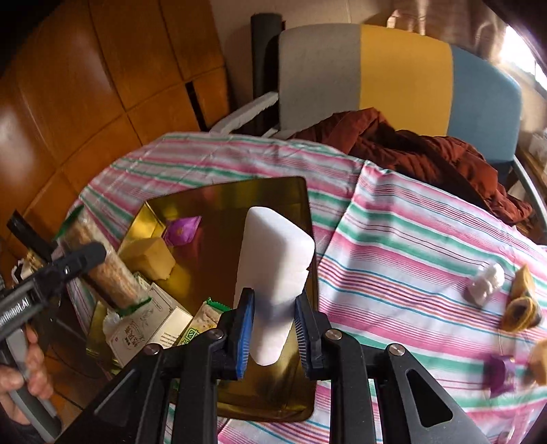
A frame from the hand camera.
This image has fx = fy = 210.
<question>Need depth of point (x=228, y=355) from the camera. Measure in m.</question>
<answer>0.073 m</answer>
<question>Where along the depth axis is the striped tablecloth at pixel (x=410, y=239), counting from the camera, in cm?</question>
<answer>24.7 cm</answer>
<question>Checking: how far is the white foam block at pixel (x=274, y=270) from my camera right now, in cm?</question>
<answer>10.9 cm</answer>
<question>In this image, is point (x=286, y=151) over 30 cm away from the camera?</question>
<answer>yes</answer>
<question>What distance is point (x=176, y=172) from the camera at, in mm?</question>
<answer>455 mm</answer>
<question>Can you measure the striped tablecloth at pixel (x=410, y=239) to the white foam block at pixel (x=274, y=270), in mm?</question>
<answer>237 mm</answer>
